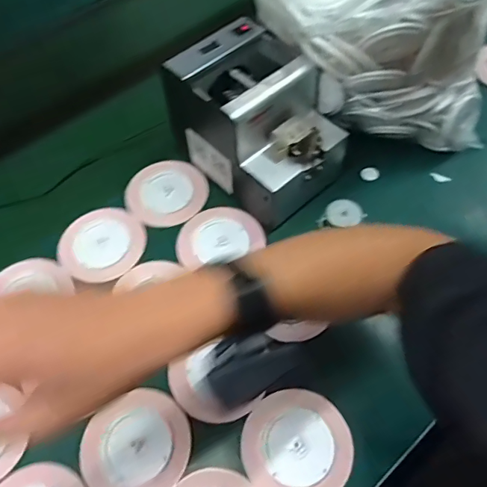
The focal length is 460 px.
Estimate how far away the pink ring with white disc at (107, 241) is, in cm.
54.7
